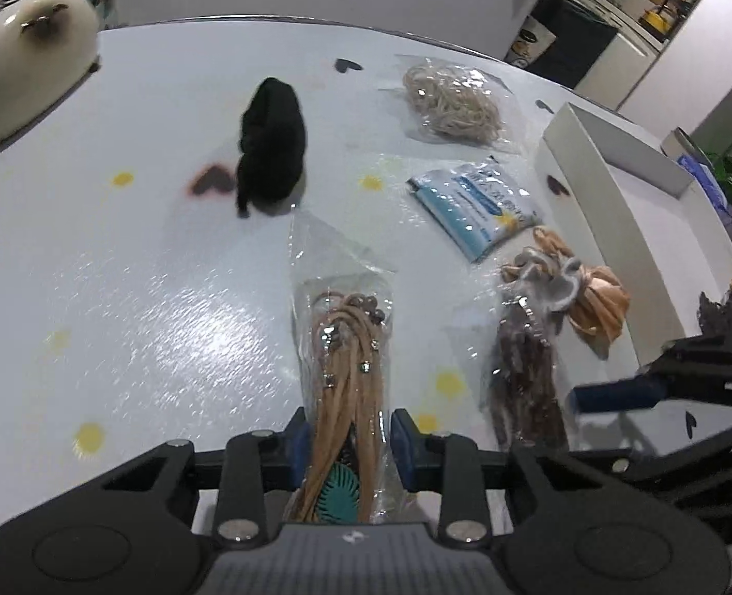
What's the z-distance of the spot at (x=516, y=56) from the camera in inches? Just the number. 41.1
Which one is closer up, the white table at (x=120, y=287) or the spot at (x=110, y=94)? white table at (x=120, y=287)
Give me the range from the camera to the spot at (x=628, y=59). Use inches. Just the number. 55.8
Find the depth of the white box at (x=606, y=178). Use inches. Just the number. 10.8
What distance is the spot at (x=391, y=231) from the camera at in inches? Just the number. 9.1
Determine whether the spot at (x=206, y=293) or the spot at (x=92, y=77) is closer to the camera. spot at (x=206, y=293)
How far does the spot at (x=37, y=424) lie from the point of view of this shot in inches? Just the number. 4.9
